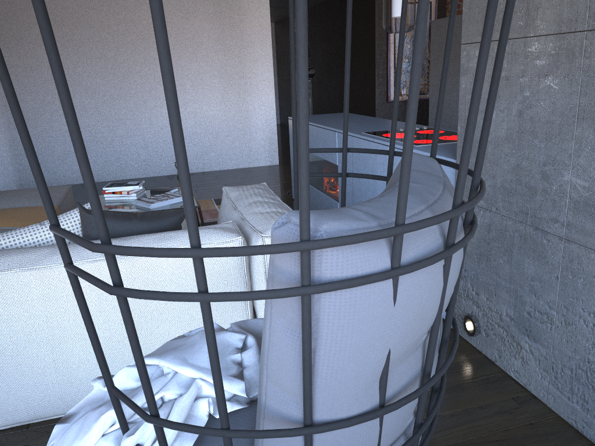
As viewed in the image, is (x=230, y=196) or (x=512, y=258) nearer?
(x=512, y=258)

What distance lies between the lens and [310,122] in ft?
14.5

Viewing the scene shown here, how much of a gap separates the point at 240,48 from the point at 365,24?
1988mm

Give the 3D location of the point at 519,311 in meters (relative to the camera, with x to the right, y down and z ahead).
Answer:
(0.88, 0.34, 2.04)

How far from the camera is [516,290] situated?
204 cm

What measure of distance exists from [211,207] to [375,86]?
3.59 metres

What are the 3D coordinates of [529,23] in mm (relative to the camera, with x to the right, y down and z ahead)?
(809, -708, 1797)

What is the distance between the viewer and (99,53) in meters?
6.37

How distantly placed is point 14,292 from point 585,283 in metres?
1.97

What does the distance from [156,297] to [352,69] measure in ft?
26.6

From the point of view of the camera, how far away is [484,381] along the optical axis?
6.99ft

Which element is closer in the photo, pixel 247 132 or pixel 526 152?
pixel 526 152

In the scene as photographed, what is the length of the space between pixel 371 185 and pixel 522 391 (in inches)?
64.1

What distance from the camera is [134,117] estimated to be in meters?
6.67

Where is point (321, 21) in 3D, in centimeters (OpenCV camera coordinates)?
(44, -369, 930)

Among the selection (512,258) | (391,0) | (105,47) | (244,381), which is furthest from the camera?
(105,47)

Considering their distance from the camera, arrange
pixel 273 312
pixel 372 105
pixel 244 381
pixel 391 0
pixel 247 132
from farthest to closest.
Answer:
pixel 372 105, pixel 247 132, pixel 391 0, pixel 244 381, pixel 273 312

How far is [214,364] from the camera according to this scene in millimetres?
635

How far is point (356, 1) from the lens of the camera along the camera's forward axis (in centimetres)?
774

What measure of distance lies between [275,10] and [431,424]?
10176mm

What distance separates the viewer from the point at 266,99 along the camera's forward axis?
279 inches

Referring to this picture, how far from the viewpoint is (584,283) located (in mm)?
1702

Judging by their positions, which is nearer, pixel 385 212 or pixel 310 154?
pixel 385 212
